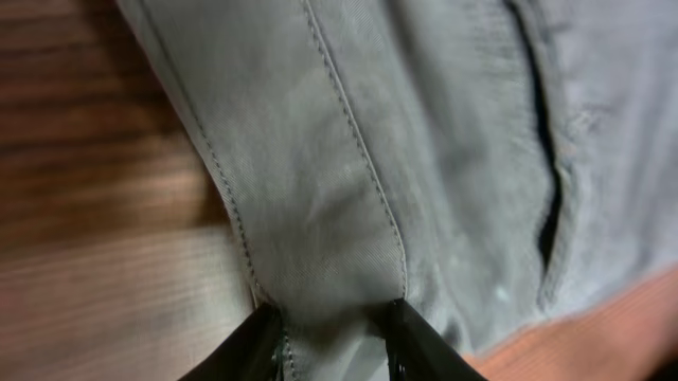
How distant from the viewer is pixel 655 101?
7.71 inches

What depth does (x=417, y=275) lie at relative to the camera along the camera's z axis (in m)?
0.14

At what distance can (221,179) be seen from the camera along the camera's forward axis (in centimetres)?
10.4

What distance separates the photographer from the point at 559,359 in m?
0.27

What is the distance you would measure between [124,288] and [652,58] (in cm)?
26.4

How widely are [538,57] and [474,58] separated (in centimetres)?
3.7

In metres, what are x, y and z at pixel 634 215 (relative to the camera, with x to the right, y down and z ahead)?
(0.199, 0.016, 0.230)

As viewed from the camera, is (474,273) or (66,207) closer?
(66,207)

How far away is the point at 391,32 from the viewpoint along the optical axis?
0.11 m

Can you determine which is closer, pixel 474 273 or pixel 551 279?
pixel 474 273

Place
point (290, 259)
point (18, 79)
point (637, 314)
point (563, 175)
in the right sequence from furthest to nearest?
point (637, 314) → point (563, 175) → point (290, 259) → point (18, 79)

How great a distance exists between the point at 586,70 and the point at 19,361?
9.67 inches

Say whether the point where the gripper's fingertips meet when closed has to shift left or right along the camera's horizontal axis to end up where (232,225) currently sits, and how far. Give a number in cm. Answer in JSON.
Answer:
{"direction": "left", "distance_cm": 3.3}

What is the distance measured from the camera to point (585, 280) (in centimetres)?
22.8

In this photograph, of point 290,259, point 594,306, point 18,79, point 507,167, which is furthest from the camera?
point 594,306

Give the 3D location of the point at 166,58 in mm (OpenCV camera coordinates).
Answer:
(-45, -34, 88)

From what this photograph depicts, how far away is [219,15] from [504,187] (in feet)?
0.45

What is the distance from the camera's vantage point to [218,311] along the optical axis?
0.394 ft

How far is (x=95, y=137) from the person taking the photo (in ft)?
0.29

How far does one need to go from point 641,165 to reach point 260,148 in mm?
238

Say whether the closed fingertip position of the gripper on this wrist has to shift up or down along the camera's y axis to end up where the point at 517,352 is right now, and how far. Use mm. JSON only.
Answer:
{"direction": "down", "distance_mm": 75}

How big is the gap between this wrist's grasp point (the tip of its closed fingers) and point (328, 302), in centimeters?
2.7

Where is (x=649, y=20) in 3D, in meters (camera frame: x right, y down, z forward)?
(0.154, -0.085, 0.170)

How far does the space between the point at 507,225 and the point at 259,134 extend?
130 millimetres

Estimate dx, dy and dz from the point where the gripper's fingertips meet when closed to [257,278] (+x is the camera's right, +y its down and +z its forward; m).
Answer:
(-0.027, -0.004, 0.020)

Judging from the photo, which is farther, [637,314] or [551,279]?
[637,314]

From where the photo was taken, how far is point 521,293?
0.632ft
